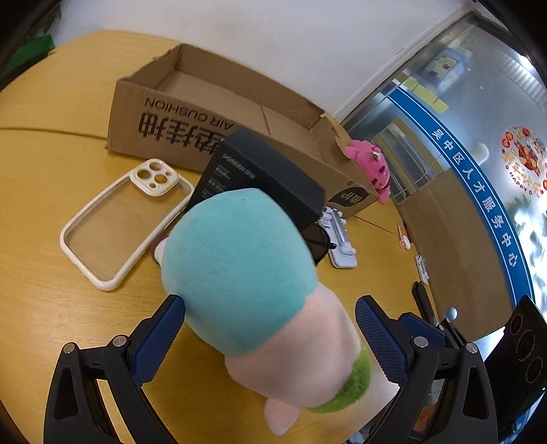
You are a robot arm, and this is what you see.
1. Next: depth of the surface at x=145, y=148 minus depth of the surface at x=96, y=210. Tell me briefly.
About 4.2 cm.
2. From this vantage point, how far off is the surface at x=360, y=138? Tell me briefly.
Depth: 105.1 cm.
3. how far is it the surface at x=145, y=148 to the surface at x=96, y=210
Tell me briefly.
9.0 cm
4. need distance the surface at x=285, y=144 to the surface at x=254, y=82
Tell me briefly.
It comes to 33.2 cm.
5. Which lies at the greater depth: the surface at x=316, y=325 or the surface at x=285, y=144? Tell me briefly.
It's the surface at x=285, y=144.
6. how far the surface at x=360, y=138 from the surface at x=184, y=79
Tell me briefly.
Around 103.1 cm, point to point.
